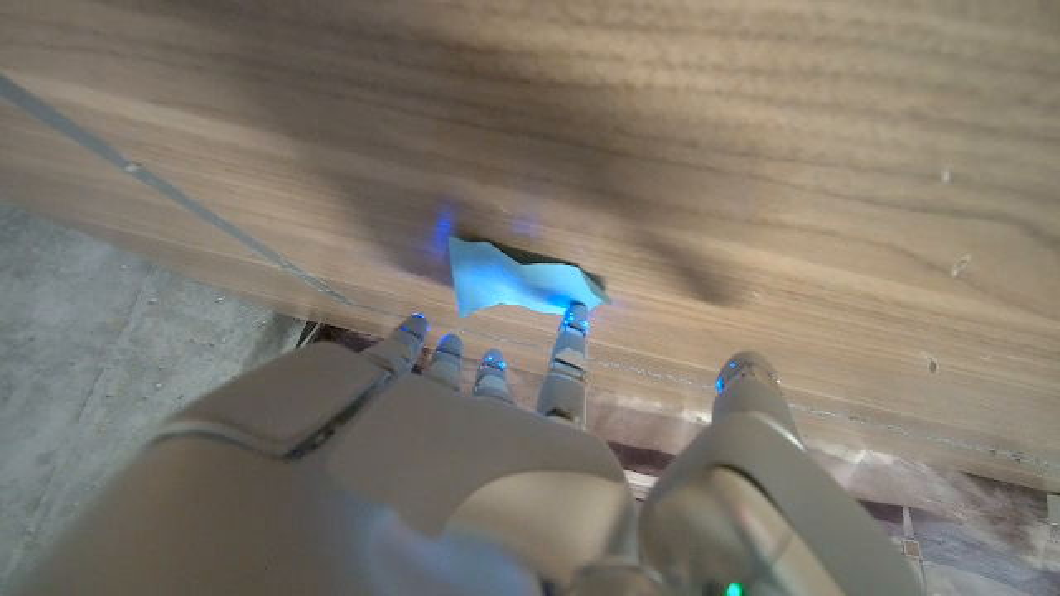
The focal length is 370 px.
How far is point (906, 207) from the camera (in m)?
0.084
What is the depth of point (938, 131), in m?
0.065
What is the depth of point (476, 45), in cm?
6.9
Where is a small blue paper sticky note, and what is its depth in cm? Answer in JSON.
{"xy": [494, 280], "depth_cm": 16.5}
